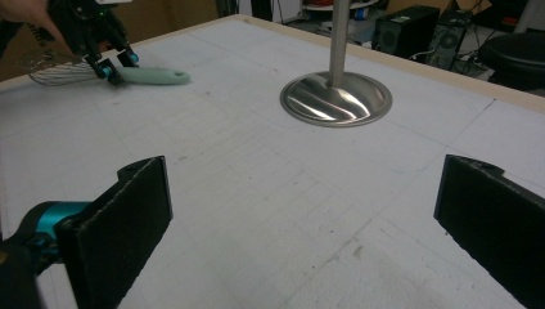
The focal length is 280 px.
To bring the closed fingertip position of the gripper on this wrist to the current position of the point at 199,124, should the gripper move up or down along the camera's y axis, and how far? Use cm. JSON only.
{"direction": "up", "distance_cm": 4.4}

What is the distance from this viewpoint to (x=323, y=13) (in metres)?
2.778

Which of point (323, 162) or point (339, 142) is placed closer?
point (323, 162)

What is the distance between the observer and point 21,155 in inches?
12.96

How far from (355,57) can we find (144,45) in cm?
44.4

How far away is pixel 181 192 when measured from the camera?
0.265 metres

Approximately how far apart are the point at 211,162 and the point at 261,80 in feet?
0.631

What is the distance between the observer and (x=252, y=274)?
0.655 ft

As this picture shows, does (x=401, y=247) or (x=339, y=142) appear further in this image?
(x=339, y=142)

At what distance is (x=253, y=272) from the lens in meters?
0.201

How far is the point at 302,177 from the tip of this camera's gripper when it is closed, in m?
0.159

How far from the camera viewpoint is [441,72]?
1.349ft

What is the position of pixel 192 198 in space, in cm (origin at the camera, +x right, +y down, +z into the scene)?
(-7.4, 4.1, 25.8)

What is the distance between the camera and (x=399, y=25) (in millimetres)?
1483

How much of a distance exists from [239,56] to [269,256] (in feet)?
1.333

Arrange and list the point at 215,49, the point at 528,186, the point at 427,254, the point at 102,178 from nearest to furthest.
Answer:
the point at 427,254
the point at 528,186
the point at 102,178
the point at 215,49

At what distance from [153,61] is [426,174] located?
1.633ft

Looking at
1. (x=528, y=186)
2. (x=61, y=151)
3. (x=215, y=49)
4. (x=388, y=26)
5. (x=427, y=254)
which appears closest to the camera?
(x=427, y=254)

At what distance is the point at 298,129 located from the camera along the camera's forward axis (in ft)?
1.079

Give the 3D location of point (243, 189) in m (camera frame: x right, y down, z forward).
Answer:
(-0.027, 0.034, 0.262)

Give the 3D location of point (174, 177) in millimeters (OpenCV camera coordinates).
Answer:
(-99, 23, 282)

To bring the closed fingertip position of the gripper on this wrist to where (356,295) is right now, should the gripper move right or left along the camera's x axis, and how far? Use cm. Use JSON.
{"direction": "right", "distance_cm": 4.7}

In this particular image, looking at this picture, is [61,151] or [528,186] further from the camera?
[61,151]

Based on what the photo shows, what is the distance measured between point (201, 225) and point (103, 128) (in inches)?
8.85

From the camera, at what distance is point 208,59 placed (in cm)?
51.3

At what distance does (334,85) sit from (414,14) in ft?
5.185

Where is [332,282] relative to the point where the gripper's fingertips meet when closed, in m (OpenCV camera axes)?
(0.032, 0.082, 0.079)
